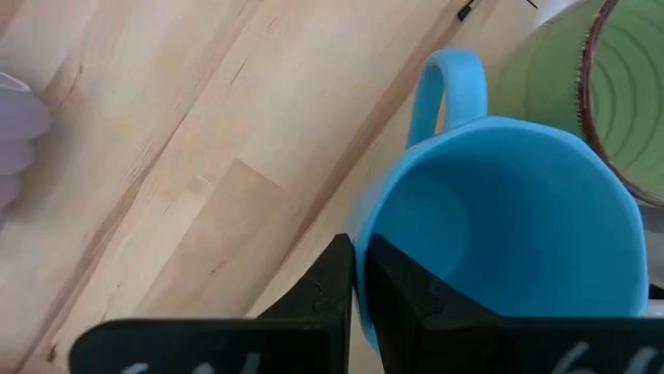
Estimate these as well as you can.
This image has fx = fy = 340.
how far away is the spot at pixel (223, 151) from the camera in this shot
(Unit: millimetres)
254
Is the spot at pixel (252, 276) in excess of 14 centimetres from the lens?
Yes.
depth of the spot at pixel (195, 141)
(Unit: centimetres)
25.2
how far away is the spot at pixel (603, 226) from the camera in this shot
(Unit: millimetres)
107
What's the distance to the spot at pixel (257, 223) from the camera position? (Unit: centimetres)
26.1
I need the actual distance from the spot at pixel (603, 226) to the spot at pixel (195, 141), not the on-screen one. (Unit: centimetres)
24.1
